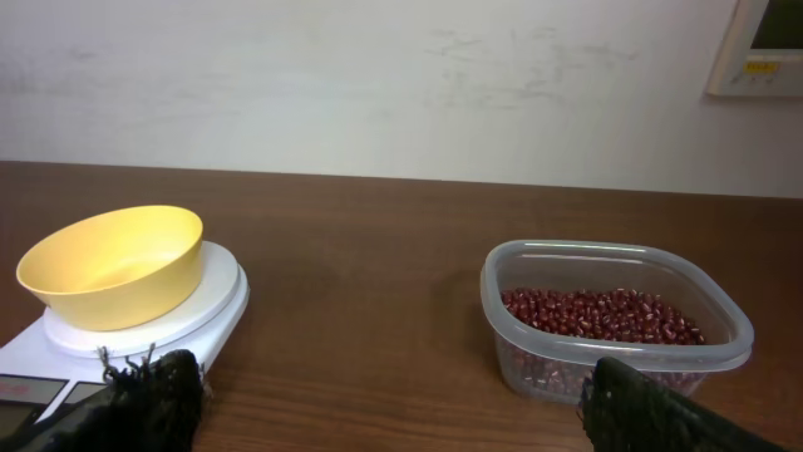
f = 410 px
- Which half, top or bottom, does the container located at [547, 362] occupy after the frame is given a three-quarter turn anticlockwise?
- Bottom
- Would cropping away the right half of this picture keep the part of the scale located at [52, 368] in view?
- Yes
